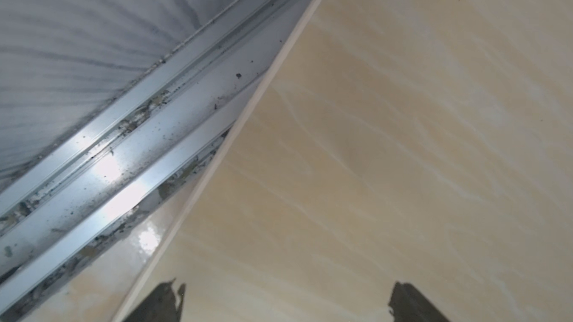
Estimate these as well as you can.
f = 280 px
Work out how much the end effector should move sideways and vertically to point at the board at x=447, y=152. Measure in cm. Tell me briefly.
Correction is 8.0cm right and 1.9cm up.
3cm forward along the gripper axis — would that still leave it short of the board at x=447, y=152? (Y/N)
Y.
